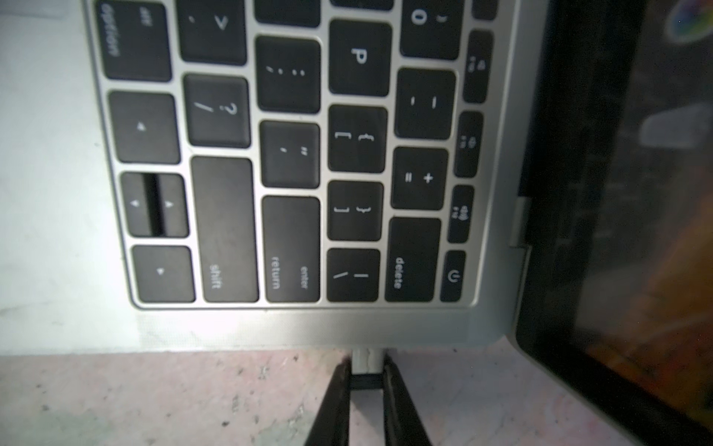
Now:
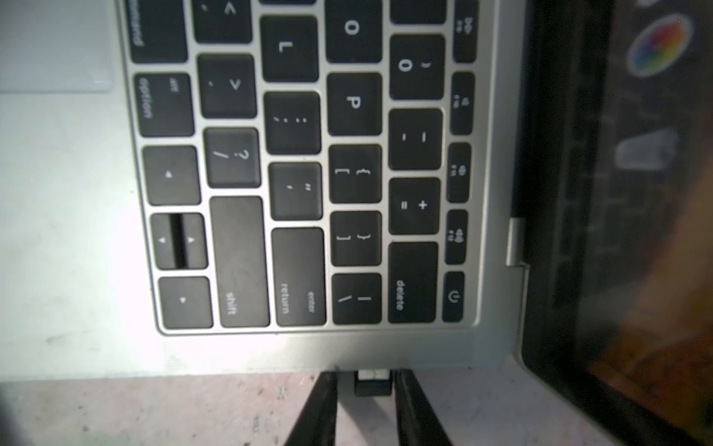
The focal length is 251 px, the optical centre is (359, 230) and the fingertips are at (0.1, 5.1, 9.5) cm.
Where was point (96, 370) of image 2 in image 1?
[61, 346]
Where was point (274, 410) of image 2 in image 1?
[254, 390]
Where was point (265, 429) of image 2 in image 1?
[245, 408]
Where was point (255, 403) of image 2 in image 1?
[234, 383]
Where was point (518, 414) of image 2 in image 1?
[498, 395]
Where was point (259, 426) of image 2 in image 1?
[239, 405]
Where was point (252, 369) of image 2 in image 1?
[238, 346]
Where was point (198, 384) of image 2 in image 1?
[172, 362]
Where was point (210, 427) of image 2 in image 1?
[186, 407]
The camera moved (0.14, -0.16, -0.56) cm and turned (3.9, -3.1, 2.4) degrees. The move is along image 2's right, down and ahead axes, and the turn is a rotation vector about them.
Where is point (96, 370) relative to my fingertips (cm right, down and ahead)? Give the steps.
Match in image 1: (61, 346)
Lens distortion: small
Without the rotation = (61, 346) rotated by (-3.9, 3.1, -2.4) degrees = (88, 372)
Disparity in x = 88 − 96 = -8 px, too small to triangulate
Depth ≈ 8.6 cm
Right of the camera ≈ -9.1 cm
Down from the camera ≈ 4.5 cm
Offset = (right, down, depth) − fingertips = (-9.1, 4.5, 8.6) − (0.1, 5.1, 9.5) = (-9.2, -0.6, -0.9) cm
If I closed now, would that point be between the fingertips? no
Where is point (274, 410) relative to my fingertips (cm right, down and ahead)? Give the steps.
Match in image 1: (254, 390)
Lens distortion: small
Without the rotation = (254, 390) rotated by (-3.9, 3.1, -2.4) degrees = (272, 416)
Disparity in y = 416 − 410 = 6 px, too small to triangulate
Depth ≈ 9.9 cm
Right of the camera ≈ -3.4 cm
Down from the camera ≈ 6.6 cm
Offset = (right, down, depth) − fingertips = (-3.4, 6.6, 9.9) − (0.1, 5.1, 9.5) = (-3.5, 1.5, 0.4) cm
If I closed now, would that point be between the fingertips? maybe
